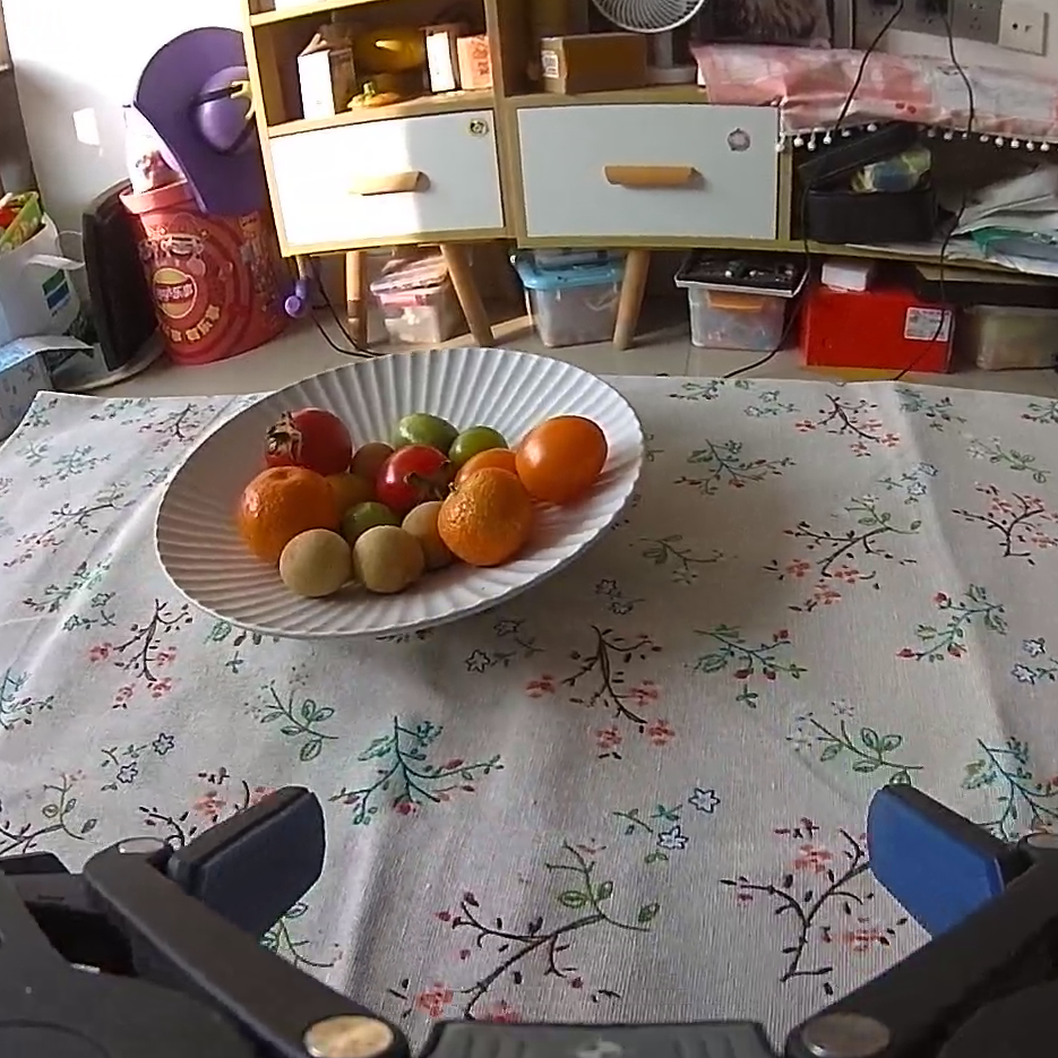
1. With a horizontal ruler's zero at the left edge of the photo, which has the larger reading, the tan round fruit seen at (x=385, y=556) or the orange tomato seen at (x=560, y=458)?
1) the tan round fruit
2) the orange tomato
2
2. Trading the positions of the tan round fruit seen at (x=385, y=556) and the orange tomato seen at (x=560, y=458), which of them, the orange tomato seen at (x=560, y=458) or the tan round fruit seen at (x=385, y=556), moves to the right?
1) the tan round fruit
2) the orange tomato
1
